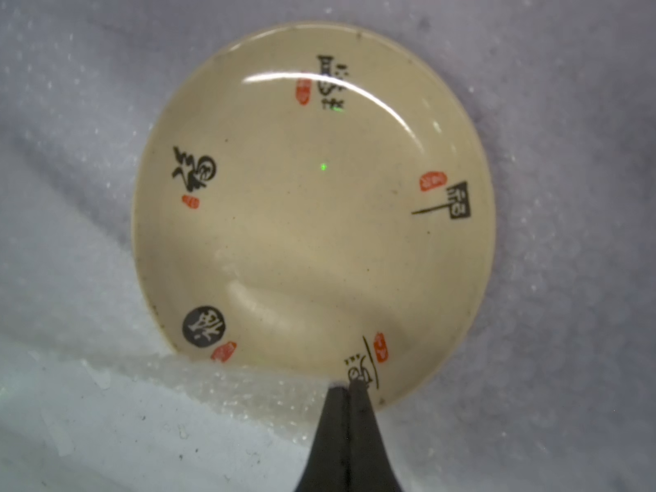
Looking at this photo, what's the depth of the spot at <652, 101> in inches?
3.9 inches
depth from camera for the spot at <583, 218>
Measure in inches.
4.2 inches
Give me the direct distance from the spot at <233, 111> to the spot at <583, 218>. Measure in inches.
6.0 inches
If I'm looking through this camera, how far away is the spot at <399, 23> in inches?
4.6 inches
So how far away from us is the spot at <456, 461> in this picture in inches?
4.8 inches
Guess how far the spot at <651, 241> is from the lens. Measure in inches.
4.0 inches
